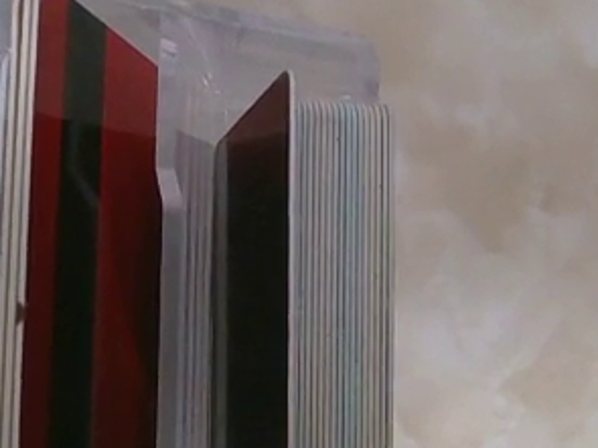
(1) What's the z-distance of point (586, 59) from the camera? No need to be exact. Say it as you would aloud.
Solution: nineteen centimetres
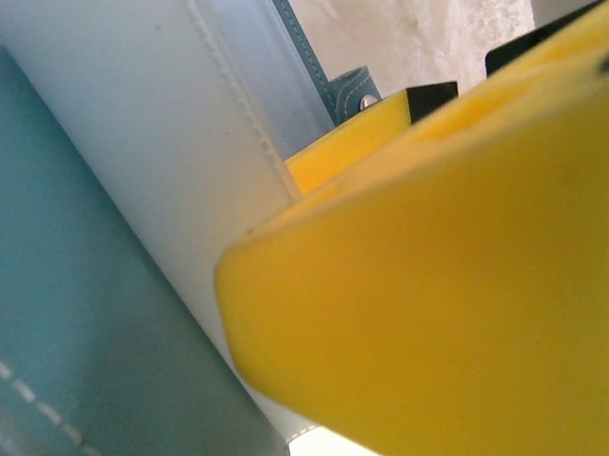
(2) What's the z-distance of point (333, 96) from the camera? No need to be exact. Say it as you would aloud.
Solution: twelve centimetres
